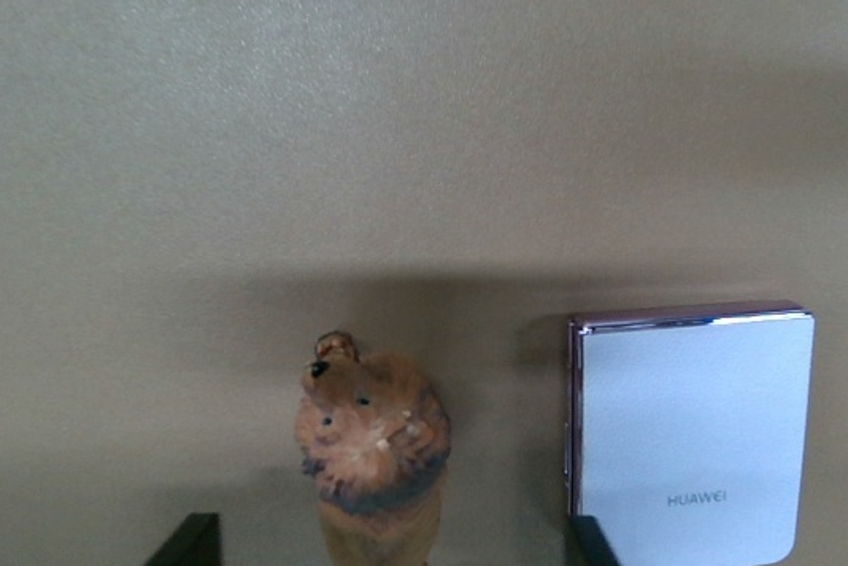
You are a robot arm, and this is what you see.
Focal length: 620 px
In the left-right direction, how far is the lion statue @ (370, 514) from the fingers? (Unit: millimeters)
left by 5 mm
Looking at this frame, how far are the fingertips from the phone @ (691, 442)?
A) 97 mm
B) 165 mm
A
